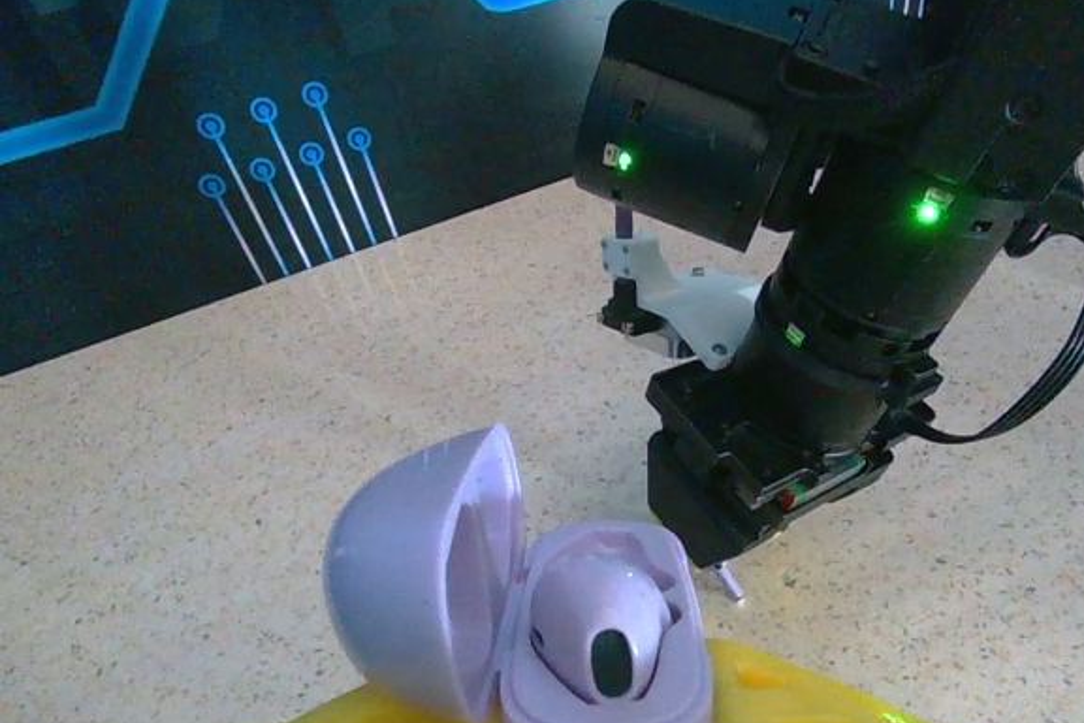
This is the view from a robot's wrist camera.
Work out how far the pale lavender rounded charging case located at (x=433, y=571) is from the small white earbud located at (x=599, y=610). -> 1.5 cm
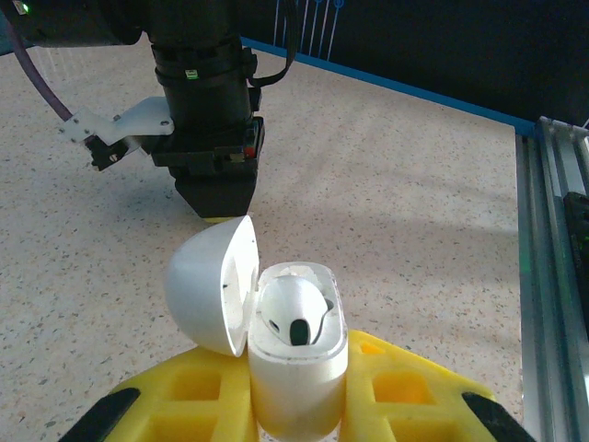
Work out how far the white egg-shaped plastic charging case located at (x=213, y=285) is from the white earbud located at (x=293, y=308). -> 1.6 cm
